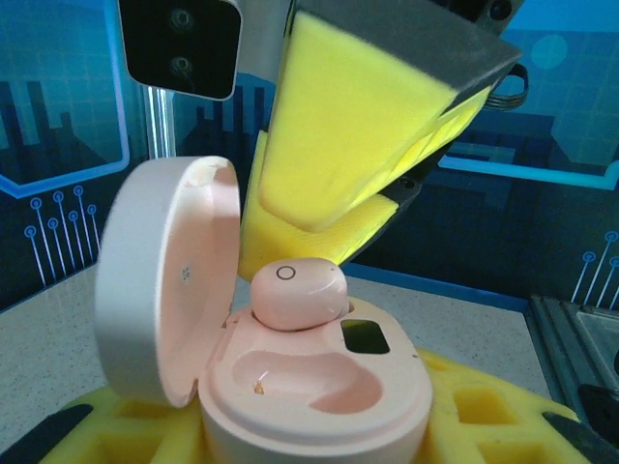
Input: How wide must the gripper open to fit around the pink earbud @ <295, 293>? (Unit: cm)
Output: Around 2.0 centimeters across.
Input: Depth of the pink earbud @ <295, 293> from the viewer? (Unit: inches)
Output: It's roughly 3.0 inches from the lens.
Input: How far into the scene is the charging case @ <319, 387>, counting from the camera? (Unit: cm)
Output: Approximately 6.3 centimeters.
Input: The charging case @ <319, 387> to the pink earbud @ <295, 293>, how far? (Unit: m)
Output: About 0.019 meters apart.
